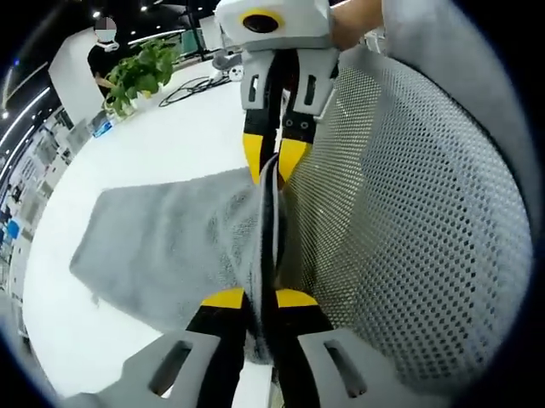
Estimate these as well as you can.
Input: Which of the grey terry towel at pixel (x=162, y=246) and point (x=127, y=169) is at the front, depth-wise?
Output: grey terry towel at pixel (x=162, y=246)
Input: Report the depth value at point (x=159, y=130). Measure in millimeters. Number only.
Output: 385
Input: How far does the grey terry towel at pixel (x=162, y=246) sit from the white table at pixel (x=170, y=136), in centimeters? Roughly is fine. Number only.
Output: 28
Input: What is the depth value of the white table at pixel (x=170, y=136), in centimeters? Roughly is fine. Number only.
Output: 35
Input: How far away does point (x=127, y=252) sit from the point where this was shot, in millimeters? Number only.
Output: 182
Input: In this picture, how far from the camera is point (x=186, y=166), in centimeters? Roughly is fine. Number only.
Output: 27
